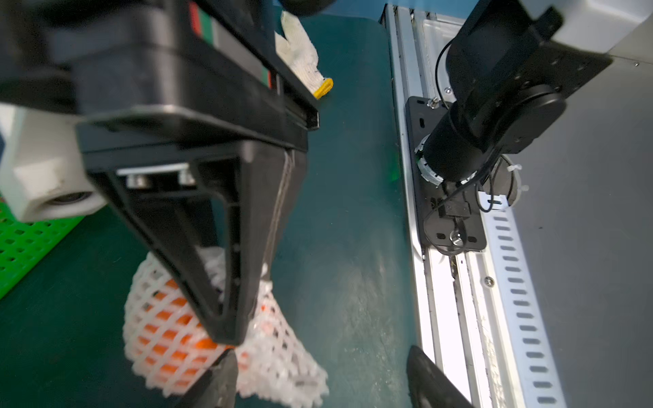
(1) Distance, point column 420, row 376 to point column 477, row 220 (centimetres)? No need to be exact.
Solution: 21 cm
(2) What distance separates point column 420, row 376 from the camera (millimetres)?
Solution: 79 mm
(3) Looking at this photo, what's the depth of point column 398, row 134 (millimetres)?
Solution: 285 mm
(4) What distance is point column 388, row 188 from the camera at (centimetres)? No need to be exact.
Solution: 26 cm
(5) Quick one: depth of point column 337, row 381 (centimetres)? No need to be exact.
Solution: 18 cm
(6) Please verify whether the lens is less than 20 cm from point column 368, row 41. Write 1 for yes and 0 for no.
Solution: 0
